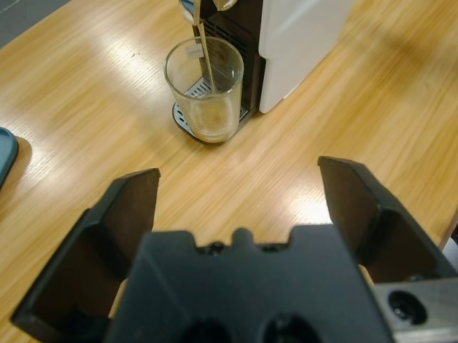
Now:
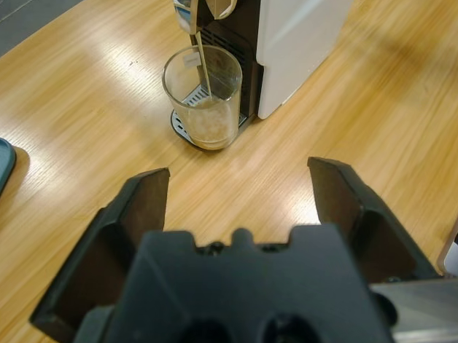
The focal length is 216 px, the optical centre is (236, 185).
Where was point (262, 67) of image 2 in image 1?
[265, 60]
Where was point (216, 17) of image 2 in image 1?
[219, 9]
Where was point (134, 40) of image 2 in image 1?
[136, 32]
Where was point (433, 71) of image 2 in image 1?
[435, 69]
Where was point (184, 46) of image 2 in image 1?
[187, 37]
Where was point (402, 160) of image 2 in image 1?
[402, 156]
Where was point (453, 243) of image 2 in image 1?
[449, 239]
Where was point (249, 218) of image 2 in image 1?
[248, 210]
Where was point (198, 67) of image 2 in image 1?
[201, 59]
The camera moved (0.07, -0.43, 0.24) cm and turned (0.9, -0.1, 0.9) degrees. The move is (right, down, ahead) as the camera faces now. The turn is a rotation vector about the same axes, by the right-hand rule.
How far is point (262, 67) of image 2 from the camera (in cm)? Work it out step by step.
Same point in image 1: (265, 60)
Lens distortion: small
Without the rotation = (265, 60) rotated by (-0.9, 0.1, -0.9) degrees = (263, 64)
Disparity in y = 64 - 67 = -3 px, too small to triangulate
Estimated depth ≈ 21.4 cm
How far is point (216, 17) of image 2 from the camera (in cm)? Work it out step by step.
Same point in image 1: (219, 9)
Lens distortion: small
Without the rotation = (219, 9) rotated by (-0.9, 0.1, -0.9) degrees = (217, 15)
Disparity in y = 15 - 17 = -2 px, too small to triangulate
Estimated depth ≈ 16.8 cm
